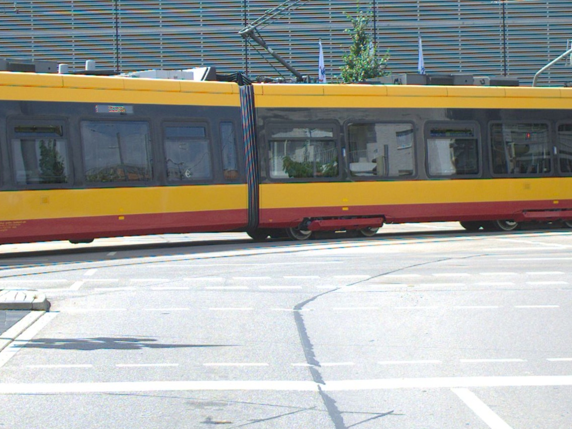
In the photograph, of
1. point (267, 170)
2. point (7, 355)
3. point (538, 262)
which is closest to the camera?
point (7, 355)

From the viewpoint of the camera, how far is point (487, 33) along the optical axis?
7122 centimetres

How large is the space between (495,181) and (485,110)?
162cm

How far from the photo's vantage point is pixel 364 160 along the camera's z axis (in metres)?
37.2

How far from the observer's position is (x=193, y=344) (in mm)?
15288

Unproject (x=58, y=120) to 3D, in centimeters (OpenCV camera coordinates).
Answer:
(-413, -171, 3120)

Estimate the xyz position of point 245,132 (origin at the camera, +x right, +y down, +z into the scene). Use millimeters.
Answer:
(-828, -1692, 35489)

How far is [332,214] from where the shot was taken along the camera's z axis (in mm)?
36654

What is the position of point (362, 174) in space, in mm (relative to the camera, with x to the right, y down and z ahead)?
(1635, -854, 36944)

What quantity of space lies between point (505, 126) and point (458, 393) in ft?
90.1

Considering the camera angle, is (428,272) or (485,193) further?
(485,193)

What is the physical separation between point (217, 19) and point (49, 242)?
41.5 meters

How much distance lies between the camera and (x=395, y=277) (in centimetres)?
2397

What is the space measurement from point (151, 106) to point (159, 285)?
34.5 ft

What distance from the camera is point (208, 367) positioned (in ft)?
44.7

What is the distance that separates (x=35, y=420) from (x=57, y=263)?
58.6 feet

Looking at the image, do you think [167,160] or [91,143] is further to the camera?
[167,160]

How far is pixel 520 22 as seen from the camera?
71.3 m

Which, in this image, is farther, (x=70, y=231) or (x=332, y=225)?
(x=332, y=225)

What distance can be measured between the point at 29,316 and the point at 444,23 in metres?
54.8

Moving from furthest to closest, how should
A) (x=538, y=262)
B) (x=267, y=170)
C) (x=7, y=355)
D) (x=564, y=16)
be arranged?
(x=564, y=16) → (x=267, y=170) → (x=538, y=262) → (x=7, y=355)

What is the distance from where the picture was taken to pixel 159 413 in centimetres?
1115

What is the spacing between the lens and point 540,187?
3960 centimetres
